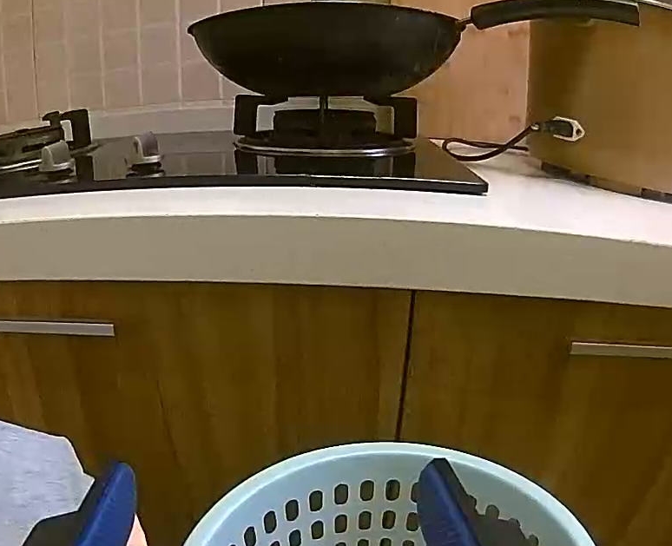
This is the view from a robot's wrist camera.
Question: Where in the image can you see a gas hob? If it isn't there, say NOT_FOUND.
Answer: (x=178, y=172)

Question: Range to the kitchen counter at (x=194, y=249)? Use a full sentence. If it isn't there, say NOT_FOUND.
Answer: Along the camera's viewing axis, the kitchen counter at (x=194, y=249) is 363 mm out.

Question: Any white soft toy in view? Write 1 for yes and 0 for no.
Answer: 0

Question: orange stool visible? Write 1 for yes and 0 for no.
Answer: 0

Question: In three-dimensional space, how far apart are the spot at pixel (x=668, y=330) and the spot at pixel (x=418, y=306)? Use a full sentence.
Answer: The distance separating the spot at pixel (x=668, y=330) and the spot at pixel (x=418, y=306) is roughly 220 mm.

